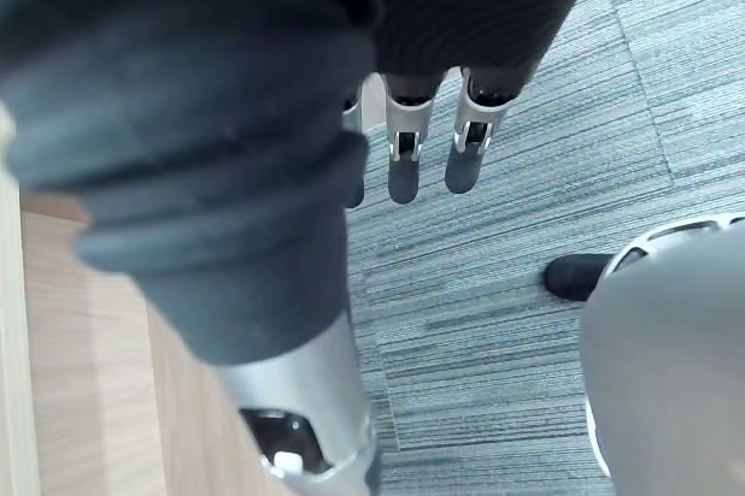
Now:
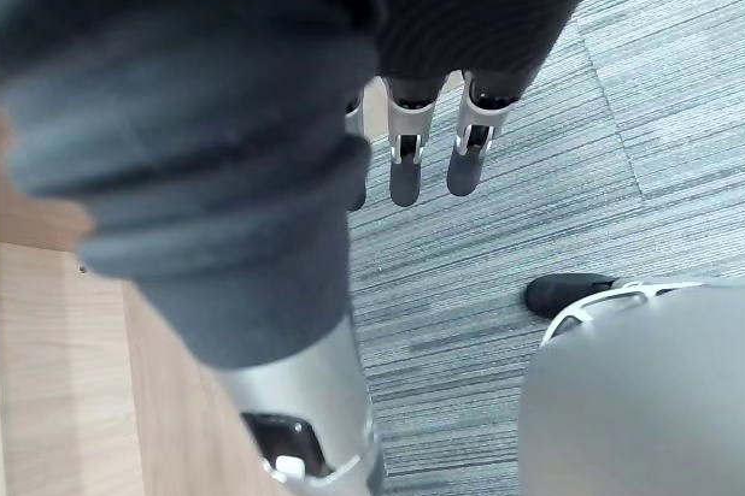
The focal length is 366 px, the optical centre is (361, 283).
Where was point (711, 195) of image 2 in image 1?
[743, 175]
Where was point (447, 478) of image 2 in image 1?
[459, 454]
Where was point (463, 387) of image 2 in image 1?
[477, 366]
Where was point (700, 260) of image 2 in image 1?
hidden
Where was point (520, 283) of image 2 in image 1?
[539, 263]
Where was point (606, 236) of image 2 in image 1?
[631, 216]
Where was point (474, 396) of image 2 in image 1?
[488, 375]
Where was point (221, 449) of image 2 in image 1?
[236, 420]
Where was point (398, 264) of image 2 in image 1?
[415, 242]
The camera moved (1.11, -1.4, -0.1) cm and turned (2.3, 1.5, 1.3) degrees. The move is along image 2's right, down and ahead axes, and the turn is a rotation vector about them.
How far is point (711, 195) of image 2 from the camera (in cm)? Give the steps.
In image 1: (743, 175)
Lens distortion: too large to triangulate
Depth ≈ 48.6 cm
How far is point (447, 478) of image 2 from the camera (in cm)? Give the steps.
In image 1: (459, 454)
Lens distortion: small
Without the rotation = (459, 454) rotated by (-2.3, -1.5, -1.3) degrees = (455, 469)
Parallax in y = 469 − 478 = -9 px, too small to triangulate
Depth ≈ 58.4 cm
